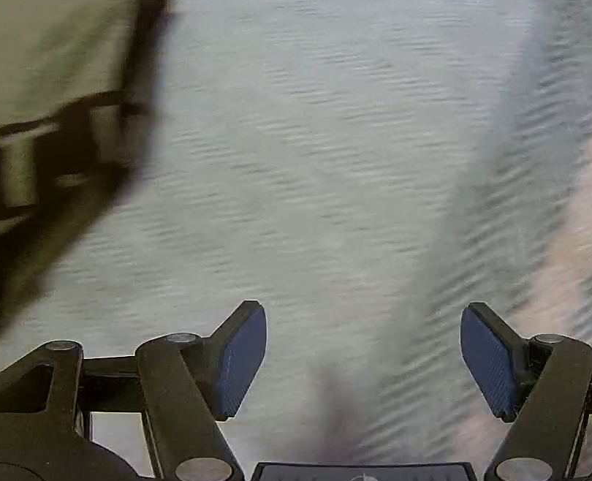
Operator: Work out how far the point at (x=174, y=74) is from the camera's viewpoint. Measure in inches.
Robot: About 12.3 in.
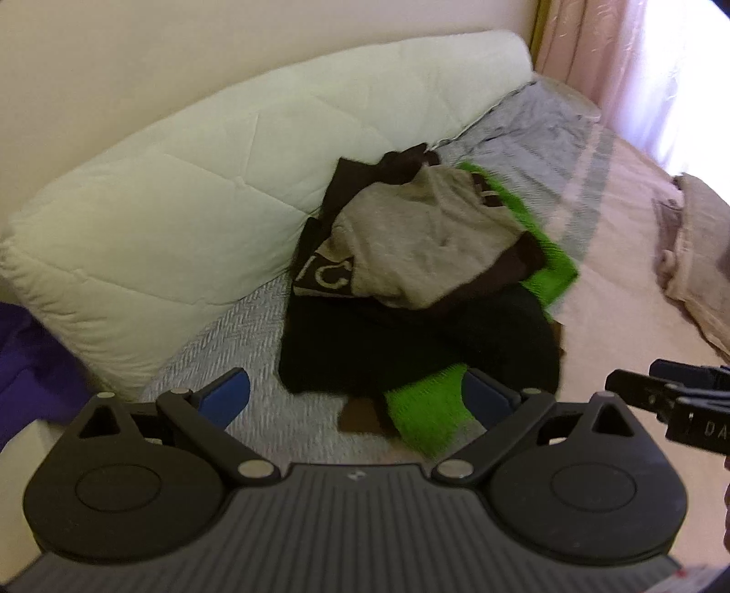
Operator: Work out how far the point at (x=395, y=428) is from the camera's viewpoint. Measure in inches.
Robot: About 15.0 in.
